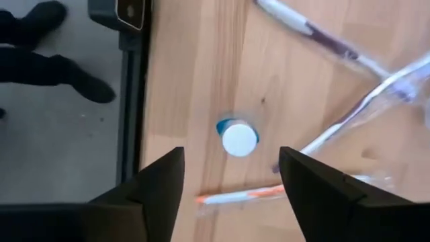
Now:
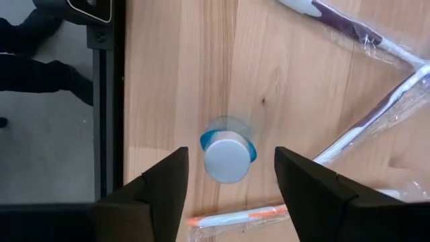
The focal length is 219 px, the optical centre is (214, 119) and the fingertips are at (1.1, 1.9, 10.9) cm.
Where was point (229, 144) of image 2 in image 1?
[241, 128]
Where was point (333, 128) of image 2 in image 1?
[318, 123]
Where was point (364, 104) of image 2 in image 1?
[343, 105]
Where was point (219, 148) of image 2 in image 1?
[233, 132]
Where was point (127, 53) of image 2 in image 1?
[151, 55]
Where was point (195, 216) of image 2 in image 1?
[202, 194]
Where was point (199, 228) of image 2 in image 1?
[206, 205]
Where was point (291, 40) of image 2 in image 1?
[288, 52]
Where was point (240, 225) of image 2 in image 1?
[240, 203]
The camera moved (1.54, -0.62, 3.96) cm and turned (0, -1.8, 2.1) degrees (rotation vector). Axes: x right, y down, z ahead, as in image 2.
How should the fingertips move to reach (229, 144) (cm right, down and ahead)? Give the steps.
Same point in image 1: (241, 128)
Lens distortion: small
Without the rotation = (241, 128) rotated by (0, 1.8, -2.1) degrees = (248, 127)
Parallax in x = 248 - 229 = 19 px
Pixels from centre = 248 - 214 = 34 px
Depth = (focal length * move right - pixels from centre * move ahead) / parallax = (219 * 1.54 - 34 * 3.96) / 19 = (337.26 - 134.64) / 19 = 202.62 / 19 = 10.7 cm
Right of the camera = (x - centre x) * depth / focal length = (229 - 214) * 10.7 / 219 = 0.7 cm
Down from the camera = (y - centre y) * depth / focal length = (144 - 119) * 10.7 / 219 = 1.2 cm
Offset = (right, down, depth) - fingertips = (0.7, 1.2, 10.7) - (1.1, 1.9, 10.9) = (-0.4, -0.7, -0.2) cm
Between the fingers? yes
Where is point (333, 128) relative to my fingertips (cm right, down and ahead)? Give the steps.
Same point in image 1: (318, 123)
Lens distortion: small
Without the rotation = (318, 123) rotated by (0, 1.8, -2.1) degrees = (327, 119)
Parallax in y = 119 - 128 = -9 px, too small to triangulate
Estimated depth ~ 17.7 cm
Right of the camera ~ 9.8 cm
Down from the camera ~ 0.7 cm
Offset = (right, down, depth) - fingertips = (9.8, 0.7, 17.7) - (1.1, 1.9, 10.9) = (8.7, -1.2, 6.8) cm
Between the fingers? no
